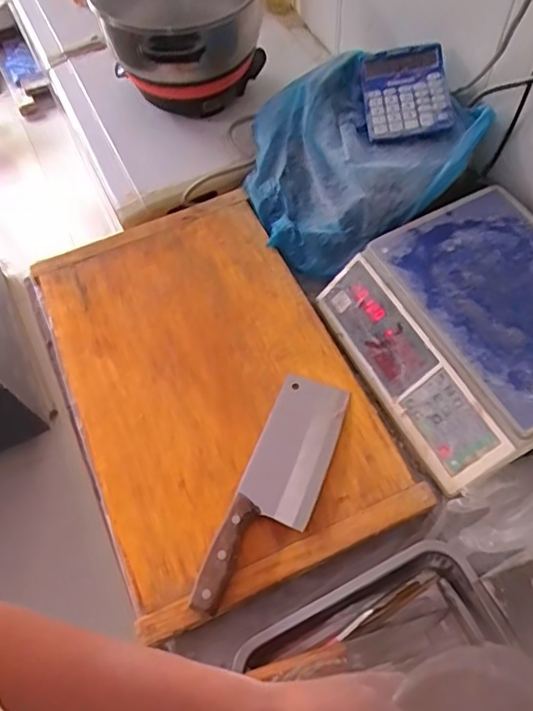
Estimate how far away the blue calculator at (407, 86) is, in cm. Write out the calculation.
Edge pixels: (397, 48), (413, 137)
Physical span ~ 13.0 cm
Span in the image = sqrt((413 - 397)**2 + (137 - 48)**2) = 90 px
Focal length ~ 530 px
Depth = focal length * physical span / span in the image = 530 * 13.0 / 90 = 76.6 cm
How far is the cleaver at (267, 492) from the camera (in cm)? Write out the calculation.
Edge pixels: (315, 380), (211, 615)
Physical span ~ 30.6 cm
Span in the image = sqrt((315 - 211)**2 + (615 - 380)**2) = 257 px
Depth = focal length * physical span / span in the image = 530 * 30.6 / 257 = 63.1 cm
